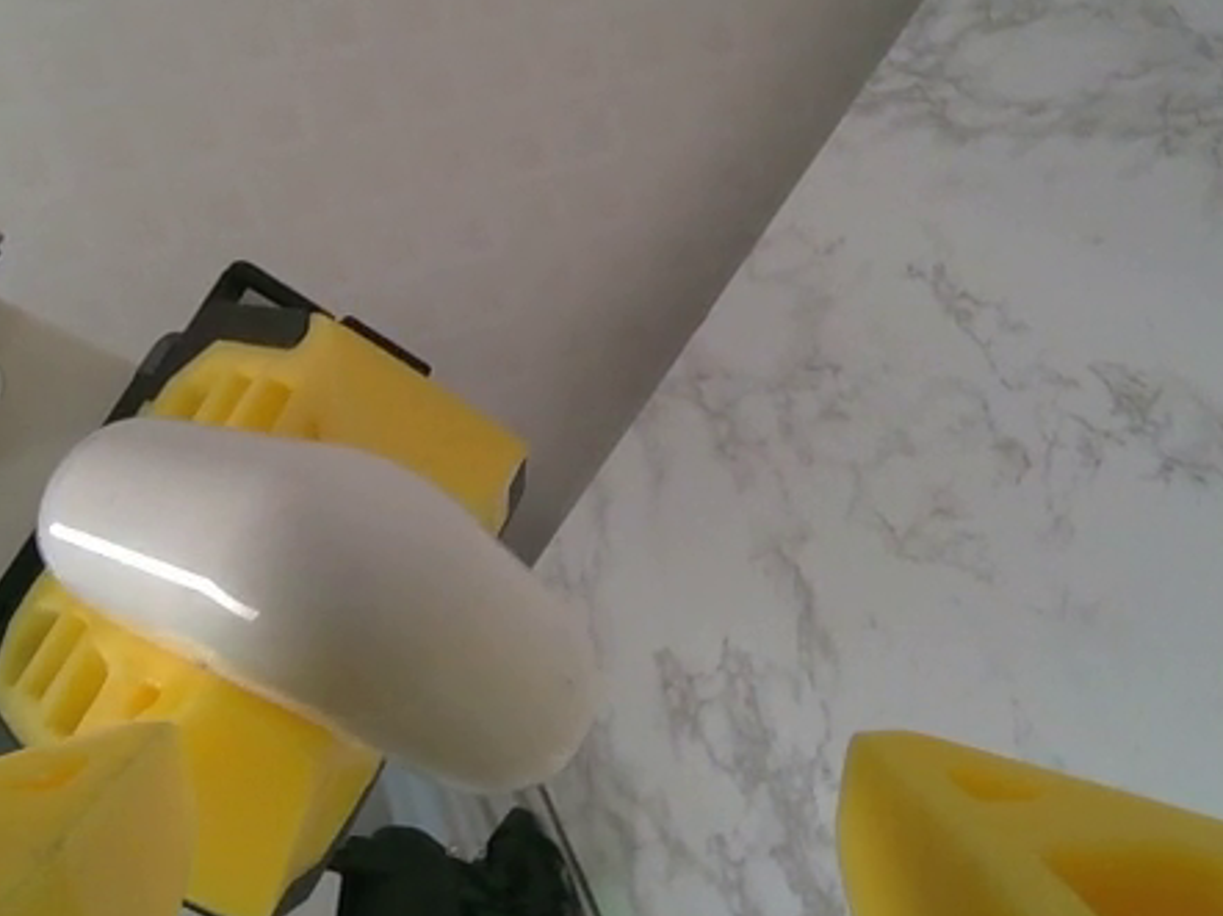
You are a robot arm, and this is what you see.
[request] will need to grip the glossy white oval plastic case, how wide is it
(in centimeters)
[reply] 2.1 cm
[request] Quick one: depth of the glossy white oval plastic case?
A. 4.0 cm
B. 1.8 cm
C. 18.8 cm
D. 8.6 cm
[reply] D
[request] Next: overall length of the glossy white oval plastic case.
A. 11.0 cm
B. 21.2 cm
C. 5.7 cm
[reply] C
